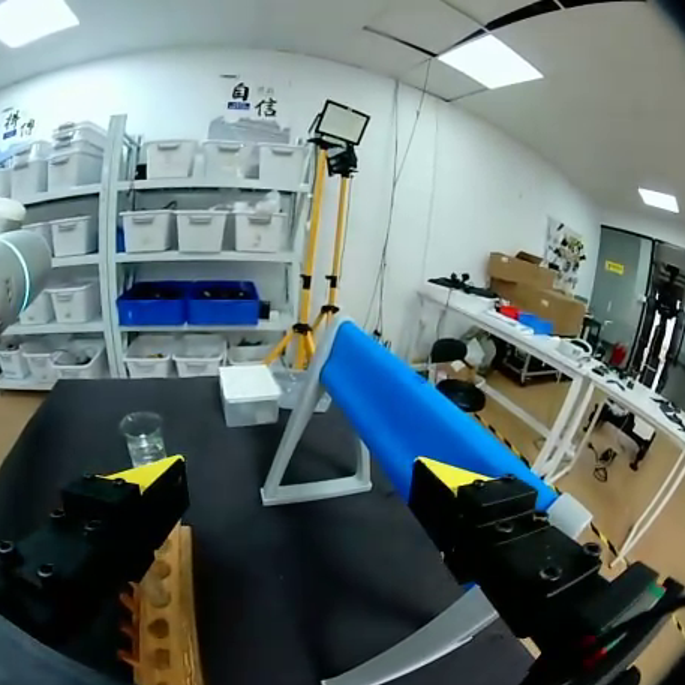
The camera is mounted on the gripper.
Question: What's the depth of the white box near (x=252, y=393) in this frame? Answer in centimetres.
Answer: 56.9 cm

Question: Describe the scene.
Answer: Two black gripper fingers with yellow tips reach over a black table holding a glass beaker, a wooden rack with holes, a lidded white container and a blue roll on a grey stand. Behind it are shelves full of white and blue bins and a yellow tripod with a work light. White tables with boxes and other items stand along the wall on the right.

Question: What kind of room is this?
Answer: A lab or workshop

Question: will need to grip the white box near (x=252, y=393), how wide is it
Answer in centimetres.
Answer: 10.7 cm

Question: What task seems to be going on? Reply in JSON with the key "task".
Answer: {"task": "unclear; possibly a robot handling lab items on a table"}

